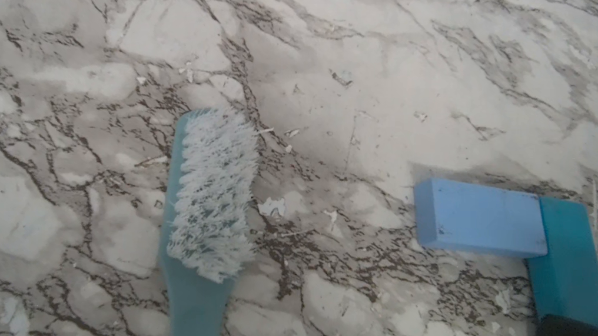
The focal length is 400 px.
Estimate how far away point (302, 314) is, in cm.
16.9
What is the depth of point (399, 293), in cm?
18.2
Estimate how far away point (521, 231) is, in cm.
19.1
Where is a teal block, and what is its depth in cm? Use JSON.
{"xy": [568, 288], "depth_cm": 18.3}
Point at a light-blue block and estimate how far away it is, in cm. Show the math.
Location: (470, 217)
Edge pixels: (415, 211), (542, 224)
Apparent size = √((542 − 415)² + (224 − 211)²) = 128 px
True size ≈ 6.3 cm
Depth = focal length × true size ÷ apparent size = 400 × 6.3 ÷ 128 = 19.7 cm
